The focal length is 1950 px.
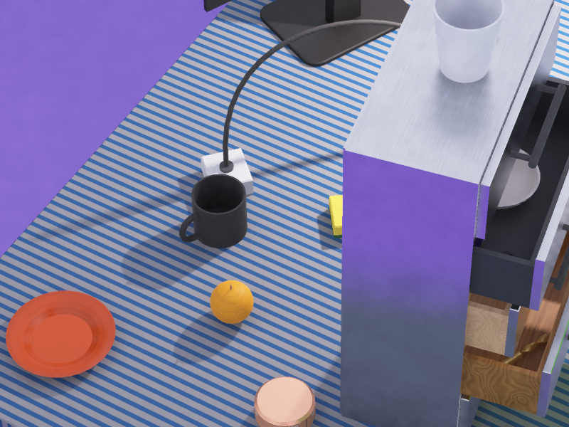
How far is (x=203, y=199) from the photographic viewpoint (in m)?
2.966

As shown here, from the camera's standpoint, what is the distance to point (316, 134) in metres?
3.098

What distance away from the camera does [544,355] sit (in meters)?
2.559

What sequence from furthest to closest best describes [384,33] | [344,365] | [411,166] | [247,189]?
[384,33] > [247,189] > [344,365] > [411,166]

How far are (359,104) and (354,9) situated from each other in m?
0.193

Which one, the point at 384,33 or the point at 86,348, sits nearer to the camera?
the point at 86,348

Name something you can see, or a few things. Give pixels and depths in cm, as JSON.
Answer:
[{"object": "plate", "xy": [60, 334], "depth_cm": 283.6}, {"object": "can", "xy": [284, 403], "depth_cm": 270.9}]

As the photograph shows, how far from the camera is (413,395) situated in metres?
2.640

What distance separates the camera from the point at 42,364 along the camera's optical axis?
9.166 feet

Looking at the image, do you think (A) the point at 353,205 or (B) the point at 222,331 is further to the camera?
(B) the point at 222,331

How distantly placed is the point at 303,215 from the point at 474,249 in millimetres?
621

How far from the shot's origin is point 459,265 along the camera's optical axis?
240.9 cm

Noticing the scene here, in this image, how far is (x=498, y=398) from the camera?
2599 millimetres

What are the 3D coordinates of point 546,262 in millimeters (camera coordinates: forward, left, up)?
(2384, -320, -60)

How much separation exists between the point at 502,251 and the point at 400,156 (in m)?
0.254

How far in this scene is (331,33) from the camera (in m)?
3.237

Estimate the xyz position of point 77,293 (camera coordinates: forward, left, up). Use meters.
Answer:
(2.869, 0.304, -0.118)

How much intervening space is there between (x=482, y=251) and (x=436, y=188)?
0.411 feet
